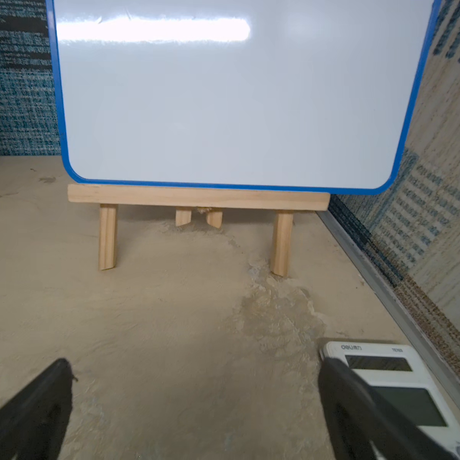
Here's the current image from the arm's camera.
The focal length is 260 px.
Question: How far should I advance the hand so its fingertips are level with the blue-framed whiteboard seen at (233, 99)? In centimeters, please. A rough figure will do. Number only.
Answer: 17

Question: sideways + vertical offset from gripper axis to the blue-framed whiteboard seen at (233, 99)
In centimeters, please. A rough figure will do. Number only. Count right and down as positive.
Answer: +3, -8

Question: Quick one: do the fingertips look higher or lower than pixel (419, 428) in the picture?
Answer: higher

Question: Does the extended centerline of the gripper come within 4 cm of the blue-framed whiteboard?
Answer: no

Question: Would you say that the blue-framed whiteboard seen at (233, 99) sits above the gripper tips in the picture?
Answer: yes

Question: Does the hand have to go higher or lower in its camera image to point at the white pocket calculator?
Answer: down

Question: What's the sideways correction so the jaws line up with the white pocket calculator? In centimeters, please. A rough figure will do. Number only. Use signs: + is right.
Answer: +15

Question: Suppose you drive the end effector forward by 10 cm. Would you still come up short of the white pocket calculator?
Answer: no

